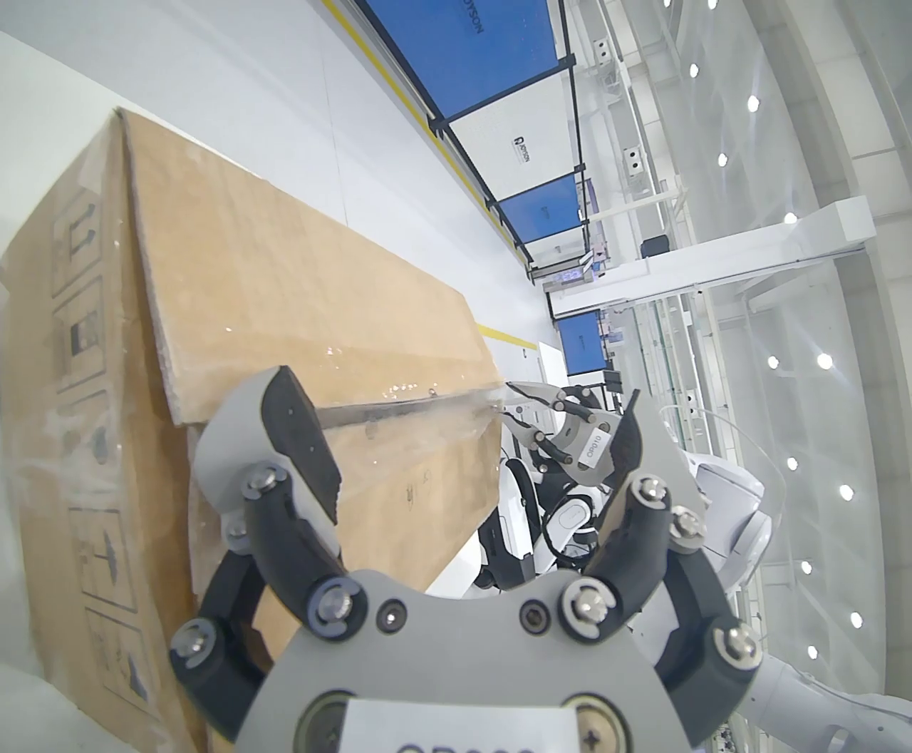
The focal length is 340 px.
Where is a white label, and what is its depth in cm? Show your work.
Position in the image: (596, 443)
Opposite edges: (586, 465), (603, 431)
Size in the image = sqrt((603 - 586)^2 + (465 - 431)^2) = 38 px
Real size ≈ 3.5 cm
Distance from the camera = focal length * real size / size in the image = 340 * 3.5 / 38 = 31.3 cm
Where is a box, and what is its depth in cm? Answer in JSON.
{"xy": [162, 275], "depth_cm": 10.4}
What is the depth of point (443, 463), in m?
0.264
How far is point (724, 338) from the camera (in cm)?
746.5
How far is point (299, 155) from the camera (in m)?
1.313
